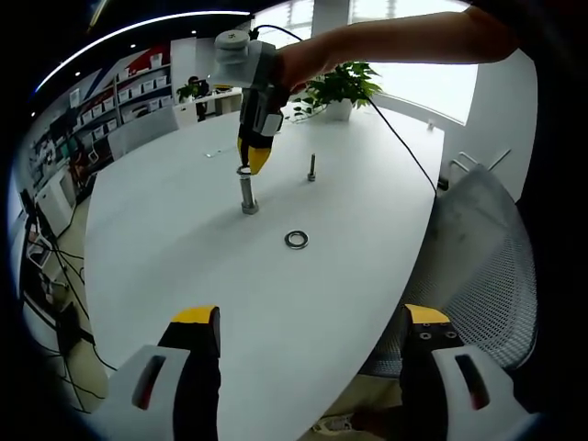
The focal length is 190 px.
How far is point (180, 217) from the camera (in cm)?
31.0
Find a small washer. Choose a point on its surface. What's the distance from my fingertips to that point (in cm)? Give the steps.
Where the fingertips would meet: pixel (310, 315), depth ≈ 11.6 cm
Small washer: pixel (299, 233), depth ≈ 29.7 cm
Ahead = object depth - fingertip depth = 29.7 - 11.6 = 18.1 cm
Right of the fingertips ≈ -1.2 cm
Down from the fingertips ≈ -4.5 cm
Total distance = √(ahead² + right² + down²) = √(18.1² + (-1.2)² + (-4.5)²) = 18.7 cm
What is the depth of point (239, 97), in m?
2.635
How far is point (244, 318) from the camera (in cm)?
19.5
